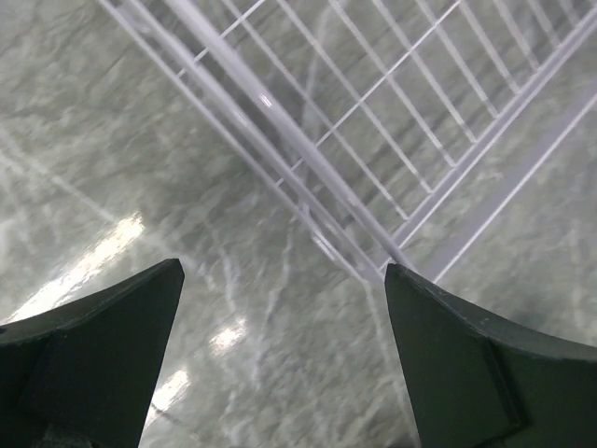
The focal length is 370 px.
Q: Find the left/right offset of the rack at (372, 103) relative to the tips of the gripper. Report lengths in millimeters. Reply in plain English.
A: The TCP must translate sideways to align with the rack at (372, 103), by 63mm to the right.
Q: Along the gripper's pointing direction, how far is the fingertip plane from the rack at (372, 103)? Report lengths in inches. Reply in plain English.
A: In the gripper's forward direction, the gap from the tips to the rack at (372, 103) measures 7.1in.
